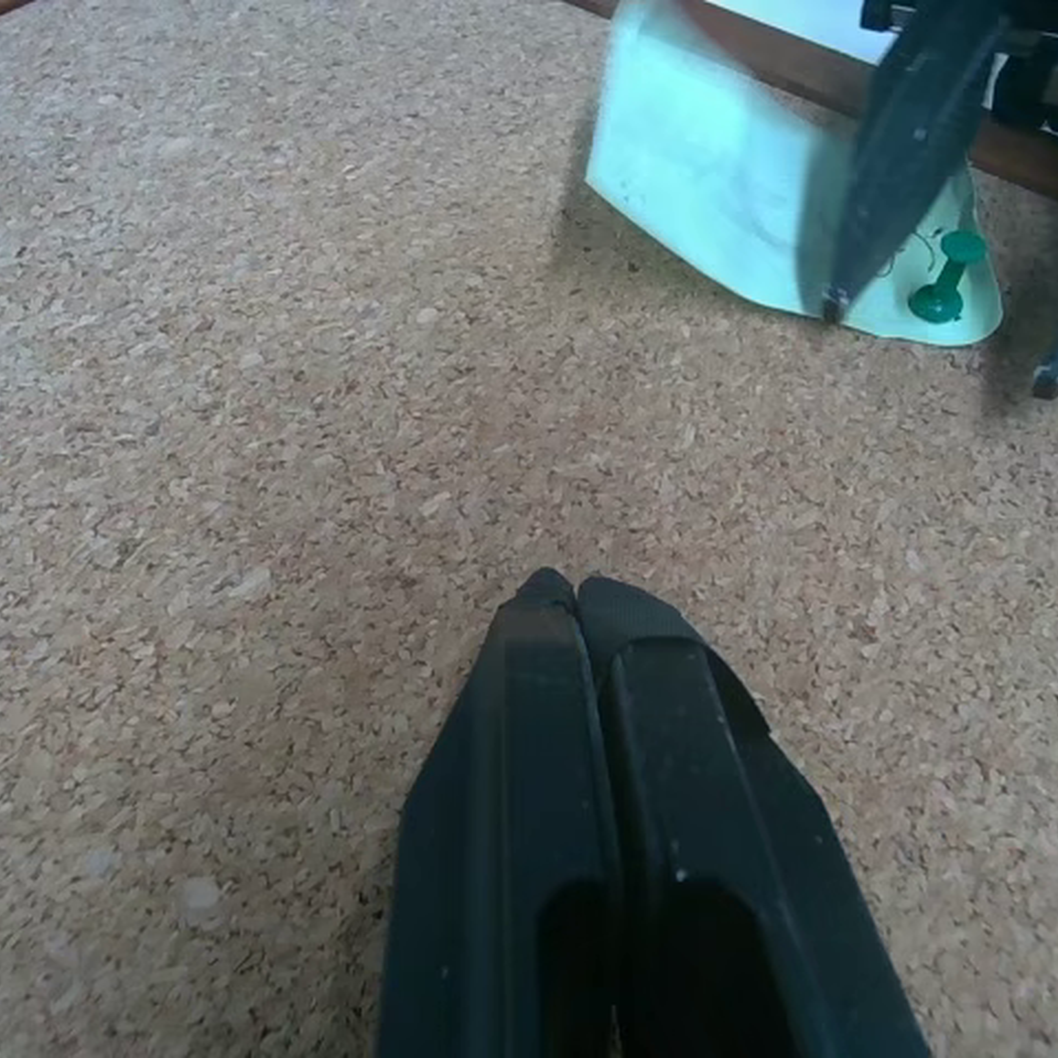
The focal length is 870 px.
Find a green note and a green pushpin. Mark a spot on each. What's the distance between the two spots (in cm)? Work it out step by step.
Green note: pixel (704, 159), depth ≈ 14.9 cm
Green pushpin: pixel (937, 303), depth ≈ 13.9 cm
Difference in the image plane ≈ 4.5 cm
Depth difference = 14.9 - 13.9 = 1.0 cm
Distance = sqrt(difference in the image plane^2 + depth difference^2) = sqrt(4.5^2 + 1.0^2) = 4.6 cm
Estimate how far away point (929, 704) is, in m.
0.10
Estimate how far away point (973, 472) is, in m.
0.12
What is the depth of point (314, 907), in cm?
8.6
